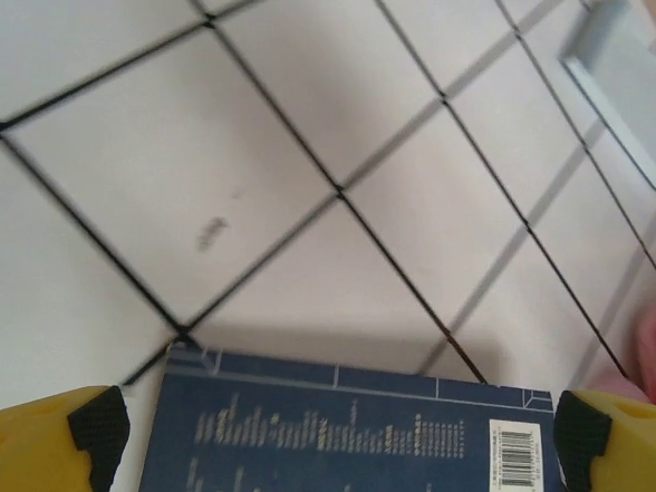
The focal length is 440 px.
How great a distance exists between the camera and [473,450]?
0.637 feet

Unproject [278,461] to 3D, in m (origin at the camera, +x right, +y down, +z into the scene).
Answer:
(-0.019, 0.082, 0.166)

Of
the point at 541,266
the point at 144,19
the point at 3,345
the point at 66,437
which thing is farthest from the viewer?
the point at 541,266

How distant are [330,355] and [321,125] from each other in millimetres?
113

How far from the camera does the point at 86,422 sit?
0.081 meters

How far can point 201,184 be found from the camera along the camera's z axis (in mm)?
190

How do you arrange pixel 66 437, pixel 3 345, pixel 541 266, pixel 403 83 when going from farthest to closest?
pixel 541 266
pixel 403 83
pixel 3 345
pixel 66 437

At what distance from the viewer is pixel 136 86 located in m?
0.183

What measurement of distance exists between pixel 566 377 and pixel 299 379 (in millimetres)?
200

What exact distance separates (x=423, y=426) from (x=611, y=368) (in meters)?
0.199

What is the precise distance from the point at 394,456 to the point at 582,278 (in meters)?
0.207

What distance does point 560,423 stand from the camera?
0.308 feet

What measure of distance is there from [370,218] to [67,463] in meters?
0.175

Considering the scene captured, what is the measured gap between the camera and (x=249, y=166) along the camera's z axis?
201mm

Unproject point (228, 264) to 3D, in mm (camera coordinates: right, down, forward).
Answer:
(-43, 8, 190)

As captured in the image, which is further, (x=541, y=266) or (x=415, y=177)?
(x=541, y=266)

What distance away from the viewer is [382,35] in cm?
25.1

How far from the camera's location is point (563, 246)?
0.987 ft

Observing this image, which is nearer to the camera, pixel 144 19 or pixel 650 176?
pixel 144 19

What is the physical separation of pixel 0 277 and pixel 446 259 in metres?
0.205

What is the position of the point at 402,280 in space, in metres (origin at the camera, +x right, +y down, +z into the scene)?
(0.039, 0.018, 0.232)

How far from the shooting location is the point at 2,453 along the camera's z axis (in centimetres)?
6.5
